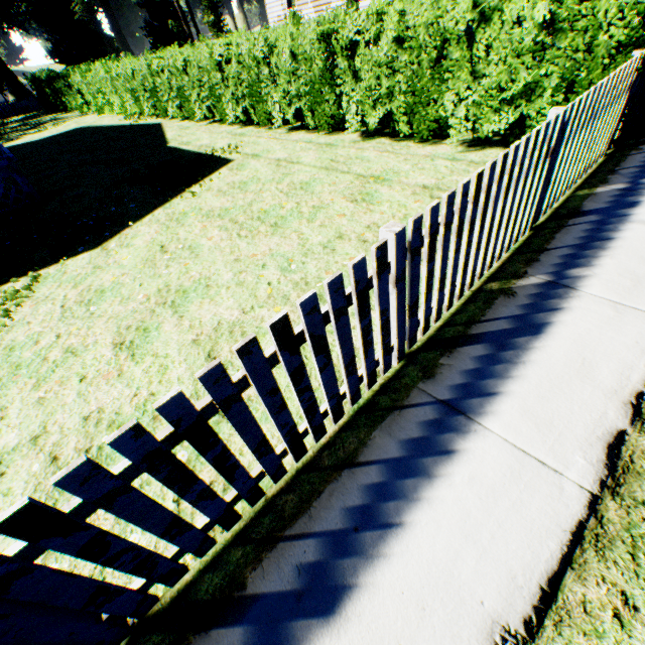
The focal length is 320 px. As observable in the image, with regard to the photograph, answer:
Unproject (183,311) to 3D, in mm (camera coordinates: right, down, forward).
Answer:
(-1697, -130, 3949)

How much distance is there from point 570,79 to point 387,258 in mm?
5063

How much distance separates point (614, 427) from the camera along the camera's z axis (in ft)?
6.81

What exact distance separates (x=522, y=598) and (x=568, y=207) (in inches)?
165

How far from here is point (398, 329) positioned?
8.25 feet

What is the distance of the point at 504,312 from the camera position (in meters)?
2.93

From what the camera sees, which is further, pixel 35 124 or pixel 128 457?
pixel 35 124

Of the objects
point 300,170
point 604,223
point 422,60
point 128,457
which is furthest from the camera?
point 300,170

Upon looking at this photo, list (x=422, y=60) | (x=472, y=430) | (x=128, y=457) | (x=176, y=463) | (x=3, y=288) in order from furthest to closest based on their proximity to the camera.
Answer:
(x=422, y=60)
(x=3, y=288)
(x=472, y=430)
(x=176, y=463)
(x=128, y=457)

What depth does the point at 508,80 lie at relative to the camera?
4961 mm

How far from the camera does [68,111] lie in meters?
27.8

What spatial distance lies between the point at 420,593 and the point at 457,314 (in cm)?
213

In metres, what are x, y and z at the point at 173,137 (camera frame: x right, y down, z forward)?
(-5.43, -6.75, 11.77)

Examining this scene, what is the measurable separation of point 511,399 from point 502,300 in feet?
3.59

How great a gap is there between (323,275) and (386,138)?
5.26 meters

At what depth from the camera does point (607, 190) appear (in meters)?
4.09

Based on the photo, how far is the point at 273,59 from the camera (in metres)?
8.26

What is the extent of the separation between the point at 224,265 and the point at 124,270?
1.72 meters

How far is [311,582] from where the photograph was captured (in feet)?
5.83

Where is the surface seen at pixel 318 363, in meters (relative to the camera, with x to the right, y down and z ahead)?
(-0.02, 0.25, 1.96)

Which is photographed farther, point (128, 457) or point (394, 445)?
point (394, 445)

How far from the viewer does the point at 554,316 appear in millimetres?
2799

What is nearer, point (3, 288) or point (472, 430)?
point (472, 430)
